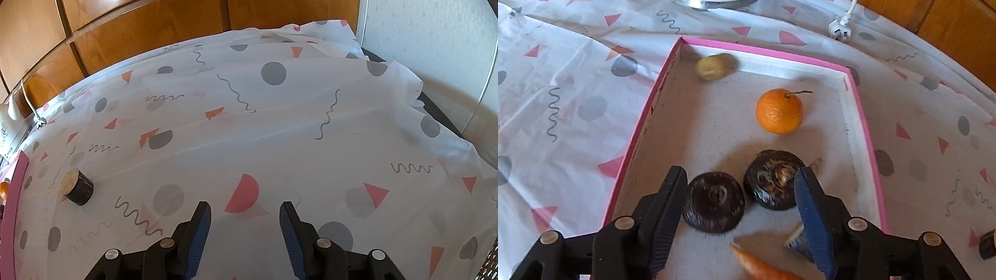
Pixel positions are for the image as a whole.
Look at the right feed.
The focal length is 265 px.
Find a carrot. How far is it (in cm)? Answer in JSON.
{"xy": [770, 274], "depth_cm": 13.9}
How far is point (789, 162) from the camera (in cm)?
18.4
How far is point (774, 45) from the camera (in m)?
0.30
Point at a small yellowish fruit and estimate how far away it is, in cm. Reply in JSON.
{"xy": [714, 67], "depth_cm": 25.7}
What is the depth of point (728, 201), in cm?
16.1
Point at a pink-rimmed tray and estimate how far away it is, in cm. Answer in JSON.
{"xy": [856, 106], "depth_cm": 23.7}
